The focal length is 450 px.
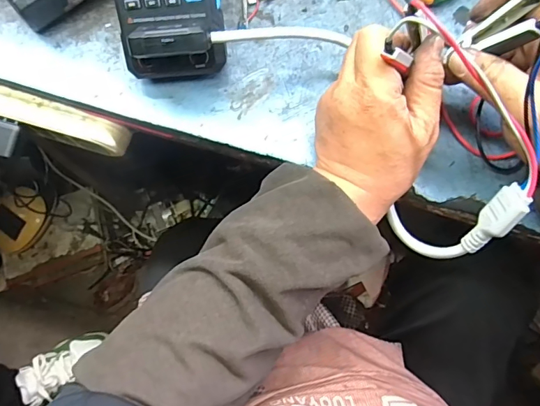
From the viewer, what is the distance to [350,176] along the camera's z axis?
0.320m

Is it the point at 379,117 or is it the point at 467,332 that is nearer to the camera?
the point at 379,117

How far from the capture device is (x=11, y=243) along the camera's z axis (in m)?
1.054

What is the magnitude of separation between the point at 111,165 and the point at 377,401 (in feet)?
2.799

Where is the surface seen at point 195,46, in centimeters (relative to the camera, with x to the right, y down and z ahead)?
(-5.8, -12.4, 34.6)

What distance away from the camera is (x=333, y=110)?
312mm

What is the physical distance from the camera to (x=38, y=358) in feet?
3.328

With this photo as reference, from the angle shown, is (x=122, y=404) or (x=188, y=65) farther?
(x=188, y=65)

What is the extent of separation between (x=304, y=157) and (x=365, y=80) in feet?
0.366

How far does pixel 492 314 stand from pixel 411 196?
0.497 feet

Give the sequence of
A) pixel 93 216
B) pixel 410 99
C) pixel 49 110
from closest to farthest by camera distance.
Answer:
pixel 410 99 < pixel 49 110 < pixel 93 216

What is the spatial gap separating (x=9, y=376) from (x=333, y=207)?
3.064 feet

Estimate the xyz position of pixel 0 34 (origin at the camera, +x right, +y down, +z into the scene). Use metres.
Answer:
(-0.266, -0.167, 0.431)

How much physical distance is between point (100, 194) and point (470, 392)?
0.876 m

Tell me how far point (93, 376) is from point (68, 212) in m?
0.859

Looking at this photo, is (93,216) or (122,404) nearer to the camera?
(122,404)

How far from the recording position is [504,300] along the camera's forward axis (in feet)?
1.436

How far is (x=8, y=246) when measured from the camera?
105.8cm

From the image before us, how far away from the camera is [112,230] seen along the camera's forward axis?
1150 millimetres

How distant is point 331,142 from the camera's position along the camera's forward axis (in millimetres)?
326

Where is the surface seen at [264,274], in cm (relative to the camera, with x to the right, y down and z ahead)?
(-0.4, 4.6, 30.6)

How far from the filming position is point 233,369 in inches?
12.05

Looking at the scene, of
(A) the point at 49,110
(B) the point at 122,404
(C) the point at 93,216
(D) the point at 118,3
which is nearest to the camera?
(B) the point at 122,404
